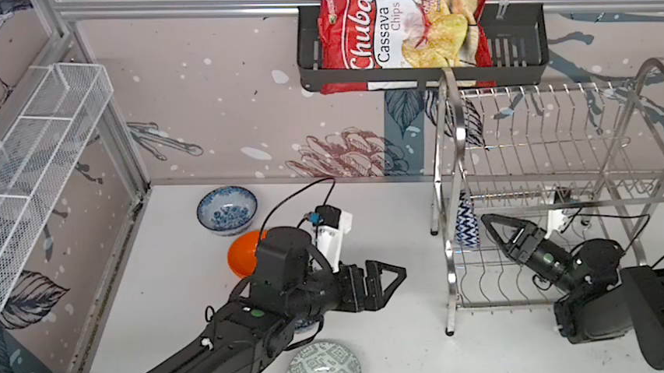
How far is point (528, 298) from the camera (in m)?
0.981
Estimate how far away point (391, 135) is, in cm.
122.5
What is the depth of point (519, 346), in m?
0.991
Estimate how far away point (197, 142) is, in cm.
123.2
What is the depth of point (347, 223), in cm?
79.7
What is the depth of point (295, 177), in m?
1.290
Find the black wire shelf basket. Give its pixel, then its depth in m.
(512, 69), 0.964 m
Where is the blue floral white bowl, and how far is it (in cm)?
(227, 209), 117.7 cm
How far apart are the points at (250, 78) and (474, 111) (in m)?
0.462
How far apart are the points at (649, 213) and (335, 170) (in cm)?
66.7
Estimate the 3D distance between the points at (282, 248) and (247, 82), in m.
0.560
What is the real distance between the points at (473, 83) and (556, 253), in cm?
30.7
